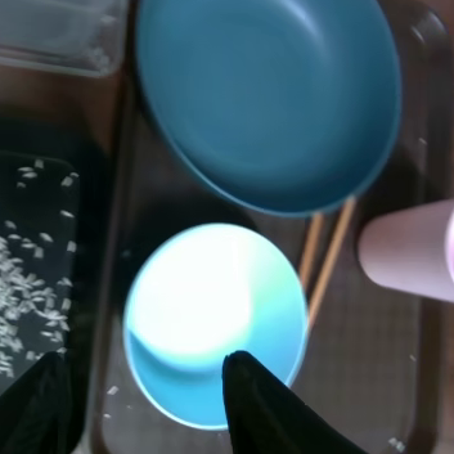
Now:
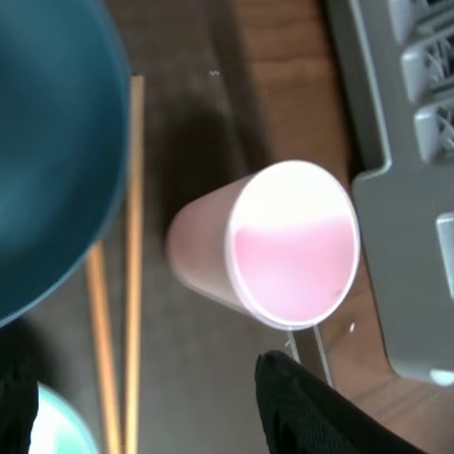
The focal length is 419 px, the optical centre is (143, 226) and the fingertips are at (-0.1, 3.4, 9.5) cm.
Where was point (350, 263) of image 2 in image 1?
out of view
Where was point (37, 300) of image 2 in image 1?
[294, 214]
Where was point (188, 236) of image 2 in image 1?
[394, 229]
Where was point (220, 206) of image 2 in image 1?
[438, 209]
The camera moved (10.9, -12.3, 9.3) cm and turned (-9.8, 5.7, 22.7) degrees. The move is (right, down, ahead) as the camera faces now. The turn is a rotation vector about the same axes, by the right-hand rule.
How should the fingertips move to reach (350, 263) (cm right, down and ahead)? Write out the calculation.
Match in image 1: out of view, so can't triangulate
Estimated depth ≈ 20.4 cm
Right of the camera = (x − centre x) × depth / focal length = (350 − 143) × 20.4 / 419 = 10.1 cm
Down from the camera = (y − centre y) × depth / focal length = (263 − 226) × 20.4 / 419 = 1.8 cm
Offset = (right, down, depth) − fingertips = (10.1, 1.8, 20.4) − (-0.1, 3.4, 9.5) = (10.2, -1.6, 10.9) cm
Between the fingers? no
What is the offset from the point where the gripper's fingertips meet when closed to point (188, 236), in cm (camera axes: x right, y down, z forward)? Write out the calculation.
Match in image 1: (394, 229)
Lens distortion: small
Without the rotation = (394, 229) rotated by (9.8, -5.7, -22.7) degrees = (317, 72)
Shift in y = 72 − 236 = -164 px
Pixels from centre = 72 − 226 = -154 px
Depth = (focal length × move down − pixels from centre × move ahead) / shift = (419 × (-12.3) − (-154) × 9.3) / (-164) = (-5153.7 − (-1432.2)) / (-164) = -3721.5 / (-164) = 22.7 cm
Right of the camera = (x − centre x) × depth / focal length = (188 − 143) × 22.7 / 419 = 2.4 cm
Down from the camera = (y − centre y) × depth / focal length = (236 − 226) × 22.7 / 419 = 0.5 cm
Offset = (right, down, depth) − fingertips = (2.4, 0.5, 22.7) − (-0.1, 3.4, 9.5) = (2.5, -2.9, 13.2) cm
Between the fingers? no
